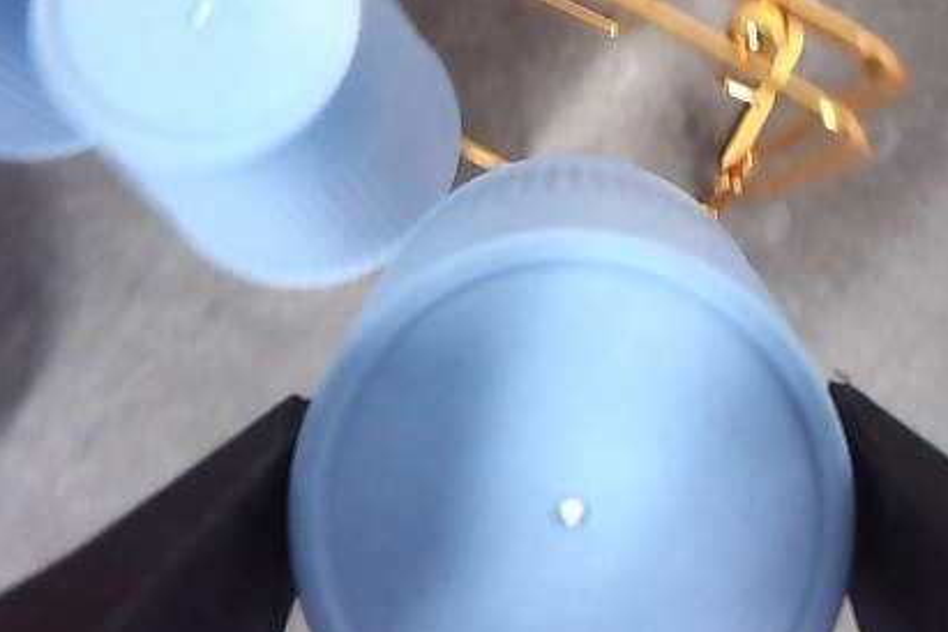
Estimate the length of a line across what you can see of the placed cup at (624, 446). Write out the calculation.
Physical span ≈ 5.3 cm
Opposite edges: (298, 446), (845, 446)
Span in pixels = 845 − 298 = 547 px
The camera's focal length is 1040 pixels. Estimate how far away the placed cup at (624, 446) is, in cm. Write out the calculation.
Distance from the camera = focal length × physical span ÷ span in pixels = 1040 × 5.3 ÷ 547 = 10.1 cm
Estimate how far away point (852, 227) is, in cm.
32.4
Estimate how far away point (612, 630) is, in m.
0.102
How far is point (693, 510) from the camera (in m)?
0.102
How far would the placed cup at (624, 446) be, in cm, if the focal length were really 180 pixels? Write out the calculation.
Distance from the camera = focal length × physical span ÷ span in pixels = 180 × 5.3 ÷ 547 = 1.7 cm
